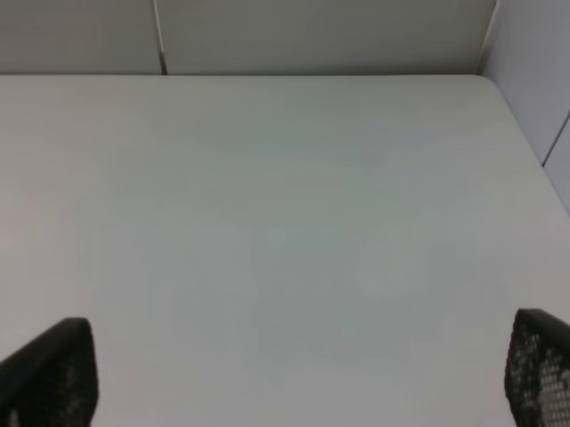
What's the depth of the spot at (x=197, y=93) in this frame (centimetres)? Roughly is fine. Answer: 62 cm
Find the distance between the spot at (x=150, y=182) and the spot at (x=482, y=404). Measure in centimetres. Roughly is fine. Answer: 34 cm
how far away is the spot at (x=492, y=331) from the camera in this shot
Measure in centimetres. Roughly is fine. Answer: 42 cm
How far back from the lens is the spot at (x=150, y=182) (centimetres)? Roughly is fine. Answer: 52 cm
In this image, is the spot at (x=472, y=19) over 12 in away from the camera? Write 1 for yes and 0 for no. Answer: 1
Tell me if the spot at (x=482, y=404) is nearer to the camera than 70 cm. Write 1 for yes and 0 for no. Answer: 1
